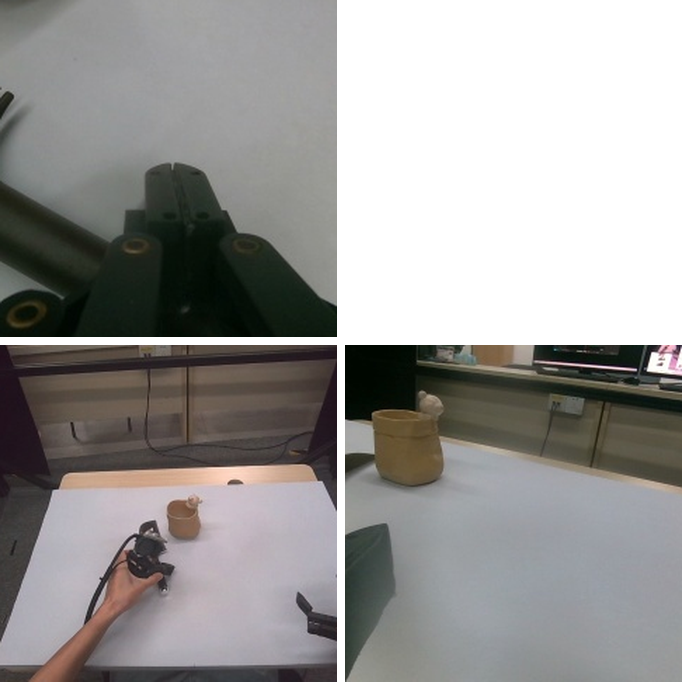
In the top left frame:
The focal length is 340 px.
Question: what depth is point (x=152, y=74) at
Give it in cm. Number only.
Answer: 13.1

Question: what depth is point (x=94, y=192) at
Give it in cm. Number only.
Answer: 10.9

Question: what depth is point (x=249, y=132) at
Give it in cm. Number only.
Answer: 13.5

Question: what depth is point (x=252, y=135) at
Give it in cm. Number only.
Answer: 13.5

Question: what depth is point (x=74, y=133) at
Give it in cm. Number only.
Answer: 11.4

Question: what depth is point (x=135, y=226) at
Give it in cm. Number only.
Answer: 8.3

